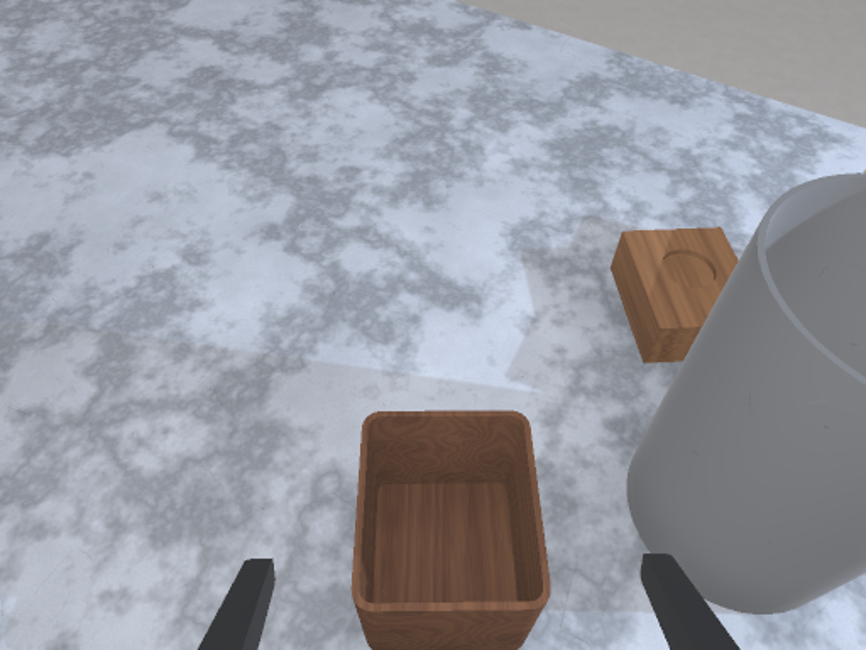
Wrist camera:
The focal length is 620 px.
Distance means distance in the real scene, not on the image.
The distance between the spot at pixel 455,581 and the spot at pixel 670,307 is 160 mm.
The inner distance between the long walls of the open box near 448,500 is 55 mm.
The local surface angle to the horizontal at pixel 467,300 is 0 degrees.
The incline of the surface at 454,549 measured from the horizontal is 0 degrees.
